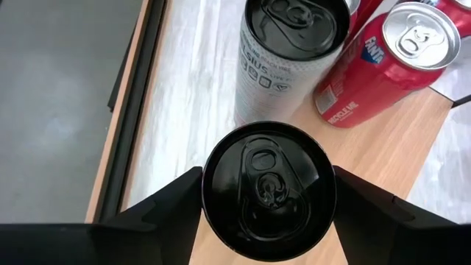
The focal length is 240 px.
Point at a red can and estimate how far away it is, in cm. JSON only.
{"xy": [386, 62], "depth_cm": 16.6}
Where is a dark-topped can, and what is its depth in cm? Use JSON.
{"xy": [268, 191], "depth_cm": 9.3}
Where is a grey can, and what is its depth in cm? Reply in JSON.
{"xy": [291, 54], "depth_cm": 11.8}
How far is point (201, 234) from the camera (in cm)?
23.3
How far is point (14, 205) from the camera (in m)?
1.03
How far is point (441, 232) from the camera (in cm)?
4.9
